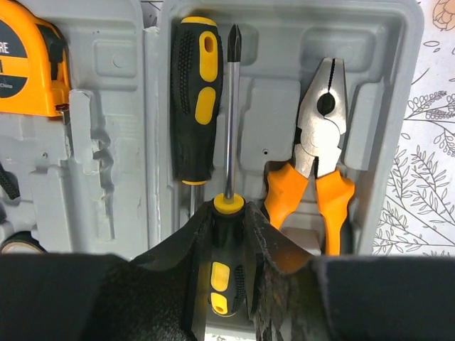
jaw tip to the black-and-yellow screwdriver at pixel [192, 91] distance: 6.2 centimeters.
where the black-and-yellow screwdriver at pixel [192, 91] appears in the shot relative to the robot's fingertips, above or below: Above.
